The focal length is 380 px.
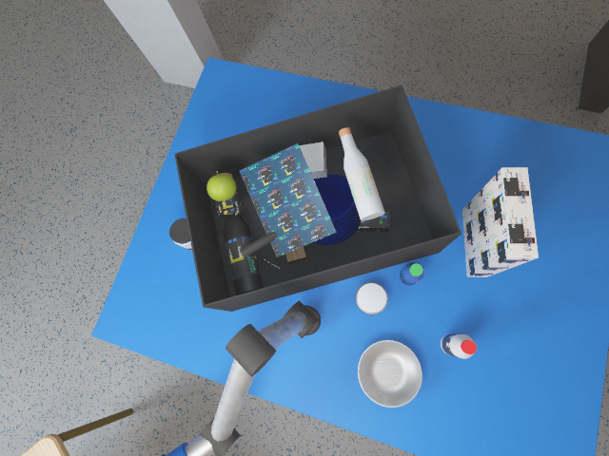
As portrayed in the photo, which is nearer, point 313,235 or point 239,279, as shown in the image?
point 313,235

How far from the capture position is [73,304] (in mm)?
1781

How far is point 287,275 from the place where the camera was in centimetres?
106.8

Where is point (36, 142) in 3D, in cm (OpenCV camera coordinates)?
(-145.5, -46.8, 204.7)

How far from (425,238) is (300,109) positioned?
1.842 ft

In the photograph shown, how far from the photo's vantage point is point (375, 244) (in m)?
1.06

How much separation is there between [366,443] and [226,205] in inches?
44.43

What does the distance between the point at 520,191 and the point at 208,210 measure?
2.624 ft

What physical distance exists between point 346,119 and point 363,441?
1.24 meters

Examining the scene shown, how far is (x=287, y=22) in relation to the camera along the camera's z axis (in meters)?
2.06

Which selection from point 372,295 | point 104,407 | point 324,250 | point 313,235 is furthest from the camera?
point 104,407

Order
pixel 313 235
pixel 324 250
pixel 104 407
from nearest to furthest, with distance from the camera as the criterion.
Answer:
pixel 313 235, pixel 324 250, pixel 104 407

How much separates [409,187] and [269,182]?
43.0 cm

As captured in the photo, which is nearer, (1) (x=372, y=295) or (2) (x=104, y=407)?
(1) (x=372, y=295)

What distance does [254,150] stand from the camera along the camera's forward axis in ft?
3.43

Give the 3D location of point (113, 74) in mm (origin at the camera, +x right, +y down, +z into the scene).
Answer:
(-1066, -859, 2107)

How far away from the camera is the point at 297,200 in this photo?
35.64 inches

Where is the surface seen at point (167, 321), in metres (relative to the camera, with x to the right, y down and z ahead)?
(-0.390, 0.268, 1.076)

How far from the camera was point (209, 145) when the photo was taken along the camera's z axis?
3.162 feet

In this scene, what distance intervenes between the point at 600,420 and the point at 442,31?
6.096 ft

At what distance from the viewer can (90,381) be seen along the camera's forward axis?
1.68 m

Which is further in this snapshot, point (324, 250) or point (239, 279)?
point (324, 250)

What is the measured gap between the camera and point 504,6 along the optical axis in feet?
6.35
